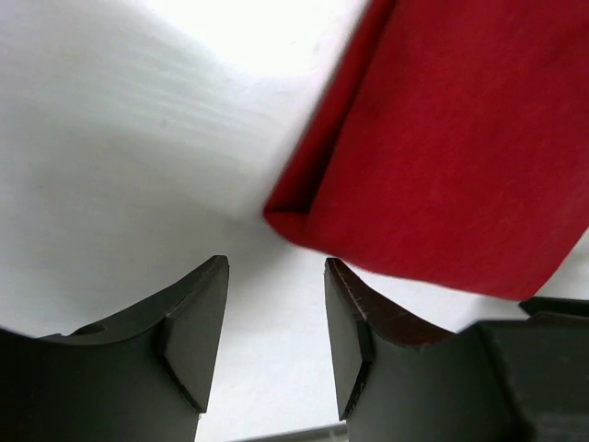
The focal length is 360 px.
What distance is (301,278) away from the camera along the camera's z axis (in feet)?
0.611

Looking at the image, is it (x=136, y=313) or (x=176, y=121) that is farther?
(x=176, y=121)

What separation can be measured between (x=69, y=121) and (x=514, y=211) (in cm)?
22.3

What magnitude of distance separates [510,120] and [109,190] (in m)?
0.177

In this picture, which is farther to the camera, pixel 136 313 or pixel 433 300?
pixel 433 300

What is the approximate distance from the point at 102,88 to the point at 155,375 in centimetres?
8.2

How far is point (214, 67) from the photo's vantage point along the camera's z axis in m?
0.114

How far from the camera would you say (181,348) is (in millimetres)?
90

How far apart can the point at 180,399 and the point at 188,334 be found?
0.61 inches

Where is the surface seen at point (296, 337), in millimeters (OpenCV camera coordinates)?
(6, 67, 215)

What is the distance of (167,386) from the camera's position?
8.0cm

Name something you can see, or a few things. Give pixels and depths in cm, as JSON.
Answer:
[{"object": "dark red t-shirt", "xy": [459, 138], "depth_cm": 16.3}]

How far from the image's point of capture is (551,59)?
15.8 centimetres

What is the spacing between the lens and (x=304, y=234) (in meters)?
0.160

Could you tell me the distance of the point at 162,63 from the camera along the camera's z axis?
0.107 meters

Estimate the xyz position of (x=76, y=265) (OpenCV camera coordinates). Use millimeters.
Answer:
(-79, 15, 135)

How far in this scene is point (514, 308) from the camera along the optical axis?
1.034ft

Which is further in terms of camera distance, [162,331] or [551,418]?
[162,331]
